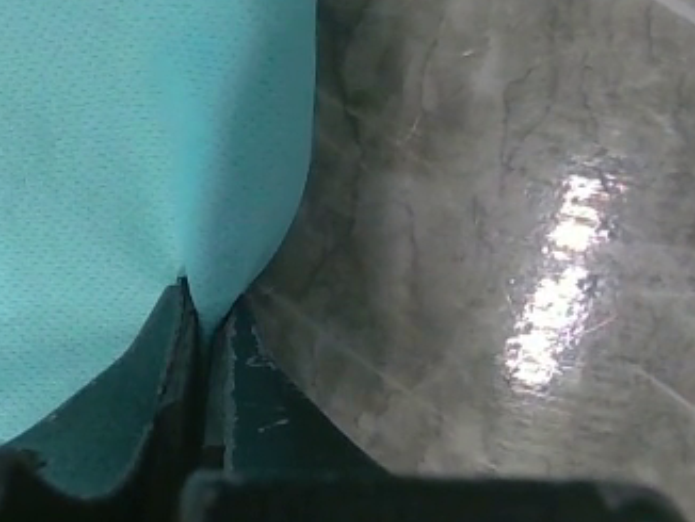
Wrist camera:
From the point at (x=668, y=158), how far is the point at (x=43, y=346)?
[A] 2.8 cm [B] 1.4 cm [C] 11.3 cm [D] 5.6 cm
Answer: [C] 11.3 cm
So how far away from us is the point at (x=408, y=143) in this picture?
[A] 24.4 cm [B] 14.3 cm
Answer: [B] 14.3 cm
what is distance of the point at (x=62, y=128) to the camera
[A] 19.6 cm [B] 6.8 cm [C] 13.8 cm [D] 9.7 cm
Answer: [C] 13.8 cm
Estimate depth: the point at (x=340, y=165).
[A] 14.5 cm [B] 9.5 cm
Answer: [A] 14.5 cm
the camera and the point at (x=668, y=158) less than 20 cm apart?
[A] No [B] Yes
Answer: [B] Yes
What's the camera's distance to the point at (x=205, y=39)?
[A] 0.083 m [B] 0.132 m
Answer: [B] 0.132 m
